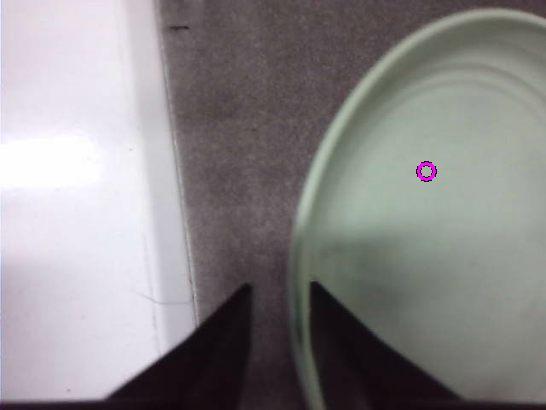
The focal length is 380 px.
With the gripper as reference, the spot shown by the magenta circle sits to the right.
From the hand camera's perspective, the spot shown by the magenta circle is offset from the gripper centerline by 18 mm up.
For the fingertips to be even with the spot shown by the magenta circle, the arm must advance 80 mm.
